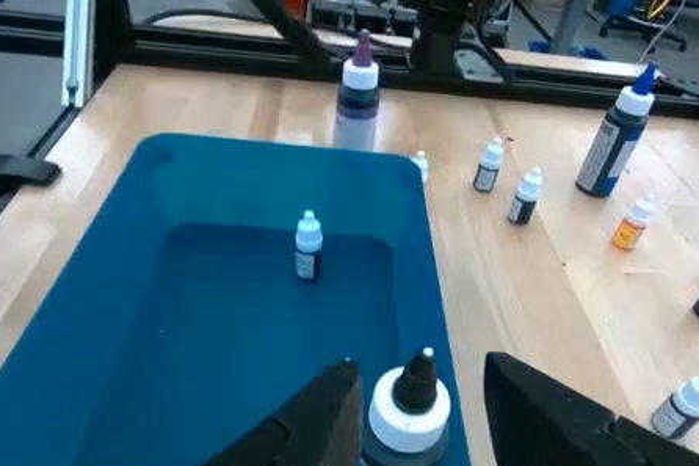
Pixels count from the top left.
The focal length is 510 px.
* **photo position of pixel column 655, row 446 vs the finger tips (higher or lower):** lower
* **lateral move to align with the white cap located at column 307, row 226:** 2 inches to the left
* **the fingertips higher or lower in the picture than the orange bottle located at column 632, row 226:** lower
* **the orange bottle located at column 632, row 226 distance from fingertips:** 14 inches
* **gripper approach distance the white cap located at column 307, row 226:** 9 inches
